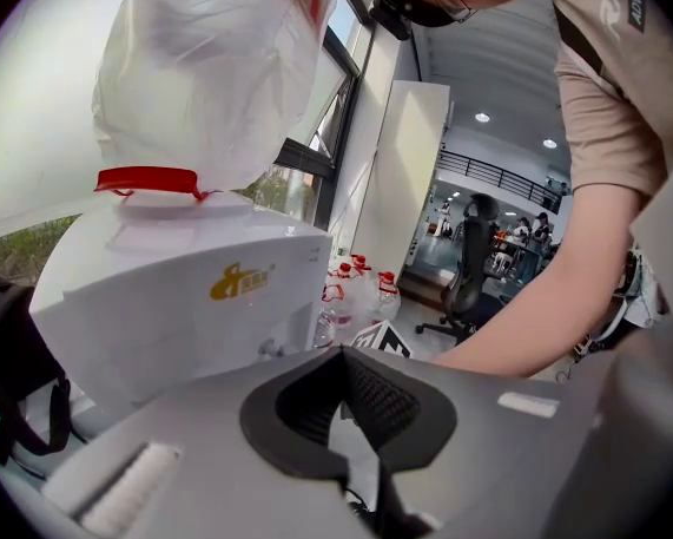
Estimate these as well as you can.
Query: For this image, is the camera closer to the surface at (183, 256) or not, when compared with the surface at (336, 196)? (Y/N)
Result: Y
Query: For this image, is the camera closer to the surface at (226, 300) or not, when compared with the surface at (178, 277)? (Y/N)
Result: N
Query: For this image, is the camera closer to the surface at (486, 183) or not, when compared with the surface at (347, 265)? (Y/N)
Result: N
Query: Say the depth of the surface at (278, 122).
Result: Approx. 14.9 cm
Query: For the log: distance between the surface at (347, 265) and the surface at (226, 300)?
Result: Approx. 88.8 cm
